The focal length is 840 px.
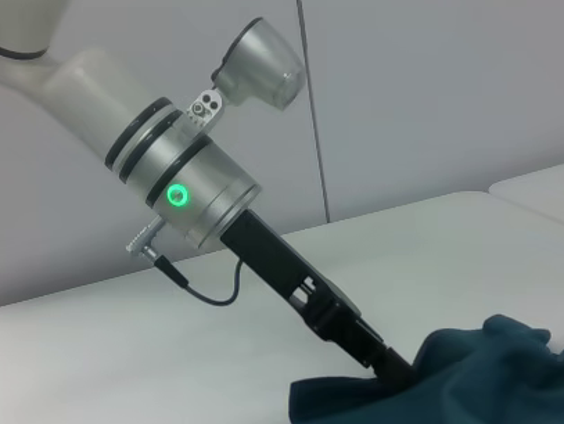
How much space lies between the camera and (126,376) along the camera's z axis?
63.6cm

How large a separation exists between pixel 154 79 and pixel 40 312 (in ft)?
0.814

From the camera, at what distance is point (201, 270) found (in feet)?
2.708

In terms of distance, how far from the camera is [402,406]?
519 mm

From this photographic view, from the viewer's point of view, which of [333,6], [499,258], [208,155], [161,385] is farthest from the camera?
[333,6]

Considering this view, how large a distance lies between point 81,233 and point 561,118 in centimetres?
55.0

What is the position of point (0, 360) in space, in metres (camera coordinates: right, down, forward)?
(-0.236, 0.125, 0.698)

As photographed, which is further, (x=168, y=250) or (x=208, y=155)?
(x=168, y=250)

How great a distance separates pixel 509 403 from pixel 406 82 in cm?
47.1

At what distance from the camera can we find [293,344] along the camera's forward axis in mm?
644

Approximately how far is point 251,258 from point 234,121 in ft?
1.227

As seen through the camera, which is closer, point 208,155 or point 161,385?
point 208,155

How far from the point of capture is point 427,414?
501mm

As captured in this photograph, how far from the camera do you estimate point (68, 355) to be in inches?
27.05

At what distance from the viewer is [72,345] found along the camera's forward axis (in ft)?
2.309

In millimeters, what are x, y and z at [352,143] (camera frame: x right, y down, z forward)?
(75, -73, 902)

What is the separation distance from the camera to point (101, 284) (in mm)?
835

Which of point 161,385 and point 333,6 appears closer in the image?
point 161,385

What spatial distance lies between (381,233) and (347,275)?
10.5 cm

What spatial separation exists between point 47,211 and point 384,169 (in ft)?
1.177

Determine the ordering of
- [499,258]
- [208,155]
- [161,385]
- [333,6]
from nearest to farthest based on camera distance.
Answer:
[208,155] < [161,385] < [499,258] < [333,6]

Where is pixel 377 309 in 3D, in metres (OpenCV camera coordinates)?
(0.077, 0.079, 0.677)

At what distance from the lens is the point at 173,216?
0.497 meters
